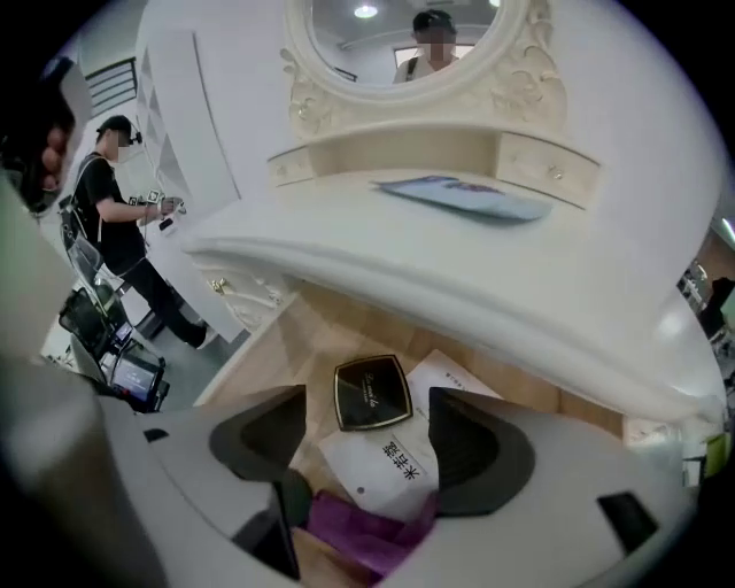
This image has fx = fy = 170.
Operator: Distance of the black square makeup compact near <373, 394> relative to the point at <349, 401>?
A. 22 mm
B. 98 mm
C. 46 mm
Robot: A
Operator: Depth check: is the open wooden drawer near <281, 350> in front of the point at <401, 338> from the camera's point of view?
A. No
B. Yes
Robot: B
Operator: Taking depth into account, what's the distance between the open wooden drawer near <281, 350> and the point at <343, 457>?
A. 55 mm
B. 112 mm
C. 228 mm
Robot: B
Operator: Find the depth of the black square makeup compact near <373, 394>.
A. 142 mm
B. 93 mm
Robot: A
